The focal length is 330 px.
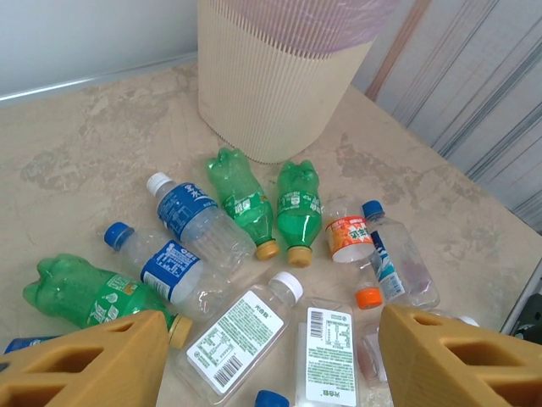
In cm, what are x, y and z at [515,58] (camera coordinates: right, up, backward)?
(43.9, 25.4, -57.9)

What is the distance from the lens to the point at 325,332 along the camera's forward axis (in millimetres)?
359

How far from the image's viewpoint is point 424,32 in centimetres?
66.8

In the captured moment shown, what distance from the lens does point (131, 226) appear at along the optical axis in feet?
1.398

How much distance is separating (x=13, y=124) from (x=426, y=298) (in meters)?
0.620

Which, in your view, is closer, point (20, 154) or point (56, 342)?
point (56, 342)

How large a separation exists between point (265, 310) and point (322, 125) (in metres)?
0.344

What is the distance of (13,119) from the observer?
48.4cm

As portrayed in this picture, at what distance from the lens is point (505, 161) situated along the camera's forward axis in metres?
0.657

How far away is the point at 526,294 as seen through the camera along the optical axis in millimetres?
509

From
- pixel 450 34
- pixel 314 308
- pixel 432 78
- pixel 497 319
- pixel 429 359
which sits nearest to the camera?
pixel 429 359

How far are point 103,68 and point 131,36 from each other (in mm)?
85

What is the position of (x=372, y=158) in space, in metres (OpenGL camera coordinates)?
(0.197, 0.079, -0.620)

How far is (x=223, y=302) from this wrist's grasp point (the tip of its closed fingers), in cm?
27.1

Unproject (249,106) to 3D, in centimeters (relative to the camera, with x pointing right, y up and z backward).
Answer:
(-2.6, 13.4, -46.7)

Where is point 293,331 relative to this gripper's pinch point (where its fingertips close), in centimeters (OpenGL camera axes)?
(3.0, -11.9, -29.7)

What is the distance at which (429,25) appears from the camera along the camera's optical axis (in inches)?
25.84

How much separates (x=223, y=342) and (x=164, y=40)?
64.2 cm

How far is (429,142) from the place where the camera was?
2.479 ft

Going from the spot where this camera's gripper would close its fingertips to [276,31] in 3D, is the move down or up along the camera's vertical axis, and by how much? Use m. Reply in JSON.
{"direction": "up", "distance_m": 0.224}

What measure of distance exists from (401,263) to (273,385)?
8.59 inches

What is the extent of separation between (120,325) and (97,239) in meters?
0.368

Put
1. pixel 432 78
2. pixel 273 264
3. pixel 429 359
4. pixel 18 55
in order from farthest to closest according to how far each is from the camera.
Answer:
pixel 432 78
pixel 18 55
pixel 273 264
pixel 429 359

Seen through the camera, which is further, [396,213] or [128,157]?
[396,213]

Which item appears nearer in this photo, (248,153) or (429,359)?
(429,359)

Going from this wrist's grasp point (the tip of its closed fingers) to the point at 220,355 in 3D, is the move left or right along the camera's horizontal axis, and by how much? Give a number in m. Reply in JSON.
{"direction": "left", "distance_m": 0.047}

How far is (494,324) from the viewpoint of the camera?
0.464 m
